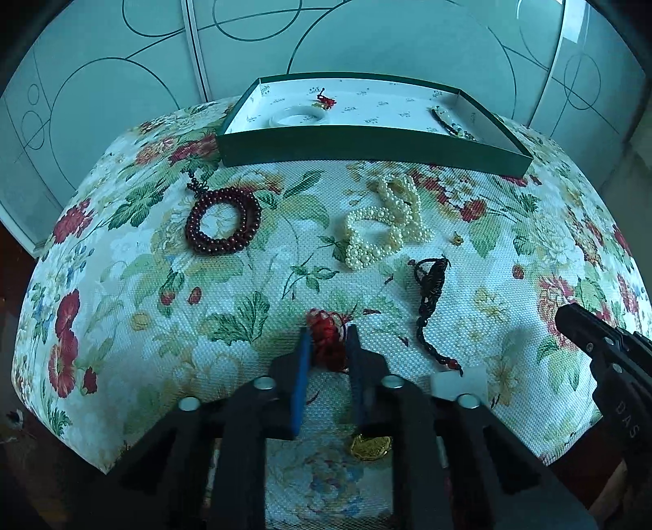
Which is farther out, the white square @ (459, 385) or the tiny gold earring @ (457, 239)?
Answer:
The more distant is the tiny gold earring.
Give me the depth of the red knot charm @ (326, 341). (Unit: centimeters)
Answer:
It's 12.2 cm away.
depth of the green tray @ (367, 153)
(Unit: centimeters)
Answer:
Its depth is about 20.8 cm.
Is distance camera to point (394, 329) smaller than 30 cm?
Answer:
Yes
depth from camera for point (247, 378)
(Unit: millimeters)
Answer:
Somewhere near 119 mm.
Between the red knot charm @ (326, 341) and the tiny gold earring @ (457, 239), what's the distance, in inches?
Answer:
roughly 4.7 in
